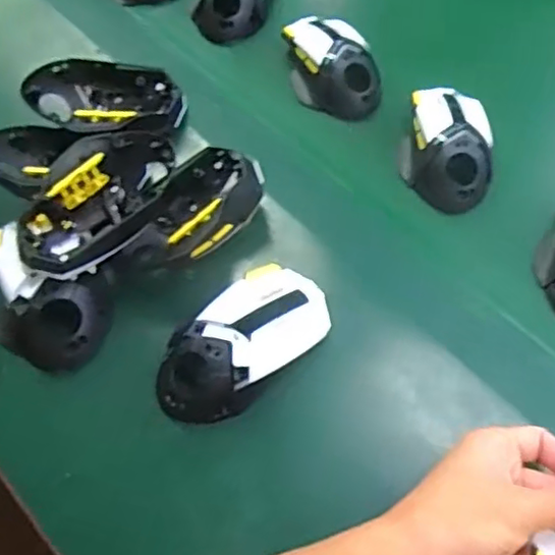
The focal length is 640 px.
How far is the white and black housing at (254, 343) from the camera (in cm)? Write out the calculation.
Edges: (164, 412), (313, 280)
Actual size ≈ 13.1 cm
Size in the image = √((313 - 164)² + (412 - 280)²) = 199 px
Depth = focal length × actual size / size in the image = 640 × 13.1 / 199 = 42.1 cm
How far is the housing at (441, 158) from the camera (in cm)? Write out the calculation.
Edges: (448, 87), (448, 215)
Actual size ≈ 10.3 cm
Size in the image = 215 - 87 = 128 px
Depth = focal length × actual size / size in the image = 640 × 10.3 / 128 = 51.5 cm
